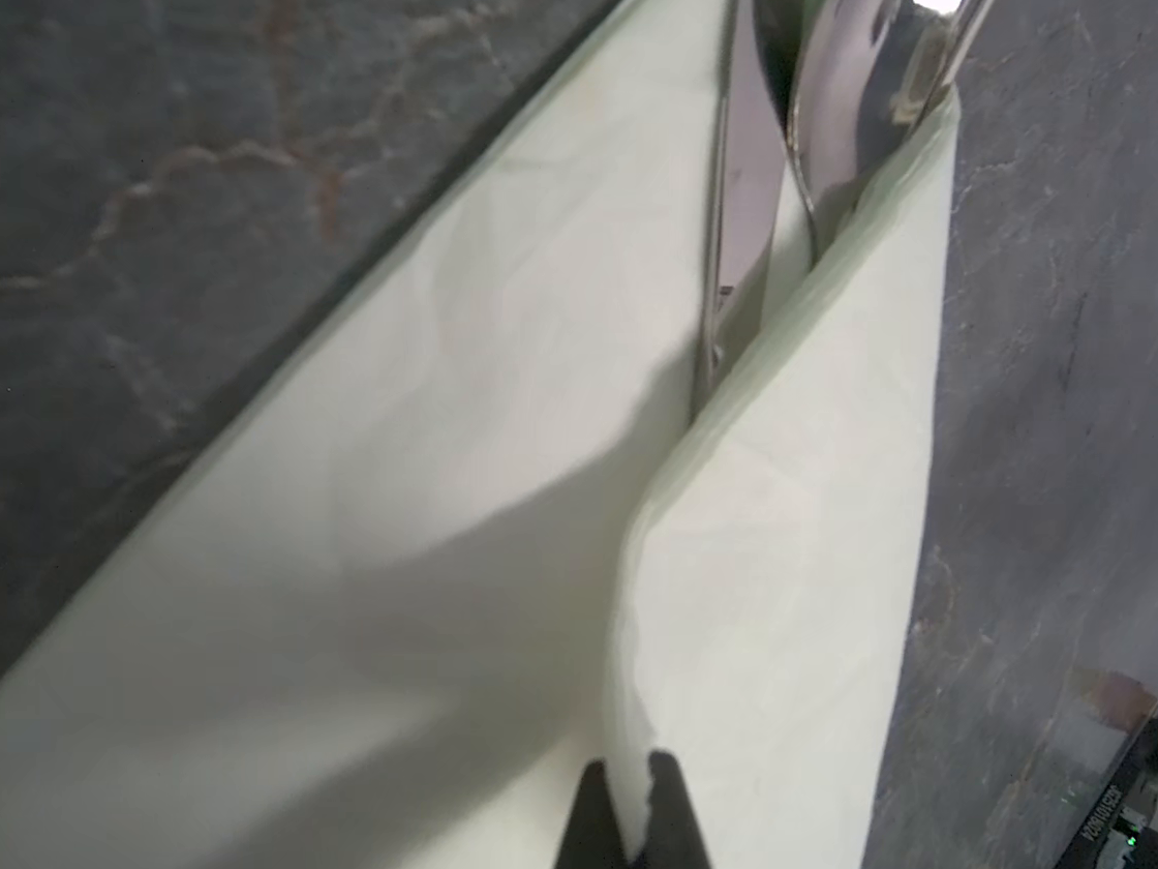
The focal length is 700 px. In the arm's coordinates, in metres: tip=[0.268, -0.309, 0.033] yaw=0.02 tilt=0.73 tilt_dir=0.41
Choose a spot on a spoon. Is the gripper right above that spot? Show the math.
Spoon: at (882, 31)
Going straight down, the gripper lands at: (545, 748)
Error right in the image ≈ 0.056 m
Error up in the image ≈ 0.099 m
Image right, in the arm's axes = (cos(yaw), sin(yaw)) = (cos(0.02), sin(0.02)) = (1.000, 0.020)
Image up, in the arm's axes = (-sin(yaw), cos(yaw)) = (-0.020, 1.000)
Move = error right * image right + error up * image up = 0.056 * (1.000, 0.020) + 0.099 * (-0.020, 1.000) = (0.054, 0.100) m
New position = tip + move = (0.268, -0.309) + (0.054, 0.100) = (0.322, -0.209) m
Distance to move = sqrt(0.054^2 + 0.100^2) = 0.114 m
Lined up (within 0.02 m)? 0.114 >= 0.02, so no
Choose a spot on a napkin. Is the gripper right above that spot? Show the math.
Napkin: at (461, 578)
Going straight down, the gripper lands at: (545, 748)
Error right in the image ≈ -0.012 m
Error up in the image ≈ 0.029 m
Image right, in the arm's axes = (cos(yaw), sin(yaw)) = (cos(0.02), sin(0.02)) = (1.000, 0.020)
Image up, in the arm's axes = (-sin(yaw), cos(yaw)) = (-0.020, 1.000)
Move = error right * image right + error up * image up = -0.012 * (1.000, 0.020) + 0.029 * (-0.020, 1.000) = (-0.013, 0.029) m
New position = tip + move = (0.268, -0.309) + (-0.013, 0.029) = (0.255, -0.280) m
Distance to move = sqrt((-0.013)^2 + 0.029^2) = 0.032 m
Lined up (within 0.02 m)? 0.032 >= 0.02, so no
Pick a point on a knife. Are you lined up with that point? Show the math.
Knife: at (764, 43)
Going straight down, the gripper lands at: (545, 748)
Error right in the image ≈ 0.038 m
Error up in the image ≈ 0.096 m
Image right, in the arm's axes = (cos(yaw), sin(yaw)) = (cos(0.02), sin(0.02)) = (1.000, 0.020)
Image up, in the arm's axes = (-sin(yaw), cos(yaw)) = (-0.020, 1.000)
Move = error right * image right + error up * image up = 0.038 * (1.000, 0.020) + 0.096 * (-0.020, 1.000) = (0.036, 0.097) m
New position = tip + move = (0.268, -0.309) + (0.036, 0.097) = (0.304, -0.212) m
Distance to move = sqrt(0.036^2 + 0.097^2) = 0.103 m
Lined up (within 0.02 m)? 0.103 >= 0.02, so no
